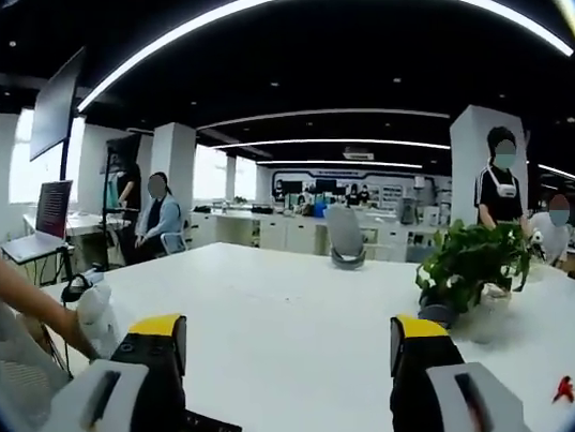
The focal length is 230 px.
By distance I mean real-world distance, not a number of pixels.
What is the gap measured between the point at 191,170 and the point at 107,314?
509.5cm

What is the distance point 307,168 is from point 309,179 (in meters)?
0.242

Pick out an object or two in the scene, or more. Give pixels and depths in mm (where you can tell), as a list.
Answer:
- potted green plant [472,265]: 415 mm
- table [301,324]: 530 mm
- remote [212,428]

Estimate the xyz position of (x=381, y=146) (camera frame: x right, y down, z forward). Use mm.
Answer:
(2015, -1493, 4389)

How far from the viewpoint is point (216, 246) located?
1335 millimetres

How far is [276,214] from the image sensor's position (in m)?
3.212

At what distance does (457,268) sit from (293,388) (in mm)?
482

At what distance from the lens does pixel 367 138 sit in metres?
4.237

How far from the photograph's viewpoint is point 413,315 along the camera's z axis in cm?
53.5

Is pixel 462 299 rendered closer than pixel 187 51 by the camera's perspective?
Yes

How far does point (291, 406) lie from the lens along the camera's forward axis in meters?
0.259

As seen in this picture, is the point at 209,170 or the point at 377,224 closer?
the point at 377,224

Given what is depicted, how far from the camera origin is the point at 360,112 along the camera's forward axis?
3.434 meters

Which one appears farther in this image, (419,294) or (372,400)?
(419,294)

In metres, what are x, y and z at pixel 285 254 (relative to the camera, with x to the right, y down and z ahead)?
(-0.012, 0.211, 1.227)

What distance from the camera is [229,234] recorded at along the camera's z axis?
11.852ft

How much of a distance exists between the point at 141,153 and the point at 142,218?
3349mm

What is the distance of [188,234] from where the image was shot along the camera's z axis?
356.5 cm
